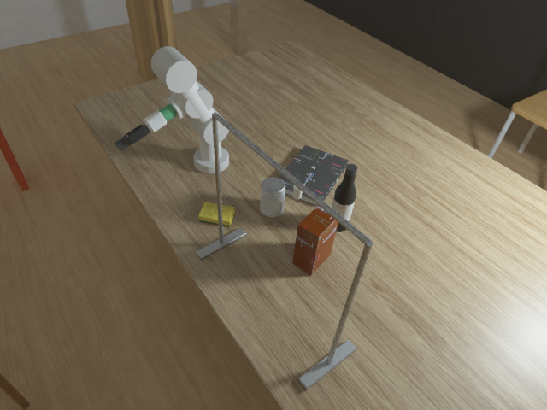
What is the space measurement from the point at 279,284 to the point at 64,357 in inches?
43.22

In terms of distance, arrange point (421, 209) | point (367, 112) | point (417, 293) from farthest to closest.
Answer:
1. point (367, 112)
2. point (421, 209)
3. point (417, 293)

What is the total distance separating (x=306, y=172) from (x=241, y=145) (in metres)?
0.287

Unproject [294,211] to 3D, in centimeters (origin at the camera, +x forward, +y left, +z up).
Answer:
(132.4, -6.6, -2.0)

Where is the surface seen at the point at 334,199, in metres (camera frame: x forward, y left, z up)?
(1.205, -0.175, 0.016)

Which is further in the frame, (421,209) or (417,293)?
(421,209)

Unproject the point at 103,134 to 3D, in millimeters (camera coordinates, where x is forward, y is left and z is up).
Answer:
(1558, 650, 271)

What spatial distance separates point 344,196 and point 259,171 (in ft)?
1.270

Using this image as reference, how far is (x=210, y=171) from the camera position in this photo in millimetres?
1417

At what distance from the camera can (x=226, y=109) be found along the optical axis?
171.7 cm

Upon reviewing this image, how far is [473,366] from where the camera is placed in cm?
100.1

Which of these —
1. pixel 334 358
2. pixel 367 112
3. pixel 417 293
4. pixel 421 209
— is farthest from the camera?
pixel 367 112

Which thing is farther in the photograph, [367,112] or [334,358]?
[367,112]

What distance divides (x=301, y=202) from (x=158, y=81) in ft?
3.163

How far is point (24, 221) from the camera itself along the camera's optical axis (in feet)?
7.053

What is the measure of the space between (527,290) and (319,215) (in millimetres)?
606

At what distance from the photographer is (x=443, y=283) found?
1163 mm

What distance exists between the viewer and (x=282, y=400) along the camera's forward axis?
915 mm

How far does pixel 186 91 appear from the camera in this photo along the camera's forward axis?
3.891ft

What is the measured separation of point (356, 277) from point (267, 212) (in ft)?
1.944

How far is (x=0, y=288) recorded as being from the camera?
1.859 metres

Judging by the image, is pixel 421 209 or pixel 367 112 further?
pixel 367 112

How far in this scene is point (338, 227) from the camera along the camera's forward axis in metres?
1.258
